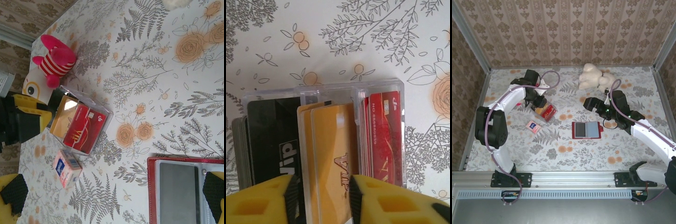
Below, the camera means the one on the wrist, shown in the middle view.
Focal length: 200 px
Query: Can you tell how far the yellow card at (331, 156) is from the camera?
Result: 130 mm, roughly.
Query: Tell me which of the spot at pixel (255, 173) and the spot at pixel (291, 158) sits nearer to the lens.
Result: The spot at pixel (255, 173) is nearer the lens.
Query: Can you tell how far the spot at pixel (267, 37) is from the camera?
Result: Looks like 167 mm.
